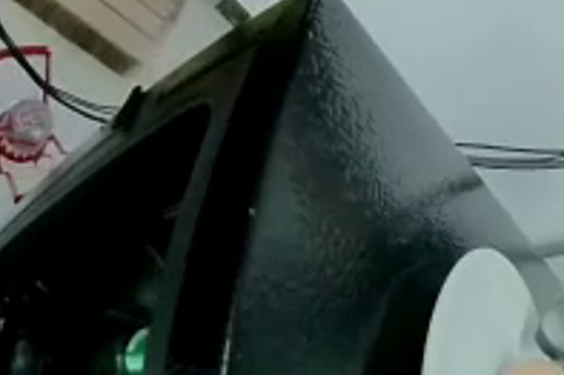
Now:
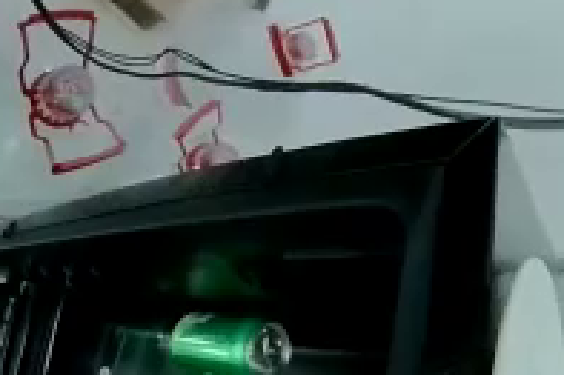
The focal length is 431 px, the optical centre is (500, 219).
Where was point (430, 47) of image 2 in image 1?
[398, 51]
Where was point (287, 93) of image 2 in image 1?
hidden
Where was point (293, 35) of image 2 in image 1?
hidden
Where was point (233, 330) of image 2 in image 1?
hidden
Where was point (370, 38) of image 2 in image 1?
hidden
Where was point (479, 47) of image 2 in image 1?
[445, 43]
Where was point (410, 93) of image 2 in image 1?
hidden
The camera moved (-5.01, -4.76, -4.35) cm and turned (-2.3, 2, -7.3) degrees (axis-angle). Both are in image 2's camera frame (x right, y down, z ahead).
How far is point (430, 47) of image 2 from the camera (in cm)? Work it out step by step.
Match in image 1: (398, 51)
Lens distortion: too large to triangulate
Depth by eye: about 93.7 cm
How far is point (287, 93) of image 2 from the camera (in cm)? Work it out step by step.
Match in image 1: hidden, so can't triangulate
Depth by eye: about 89.0 cm
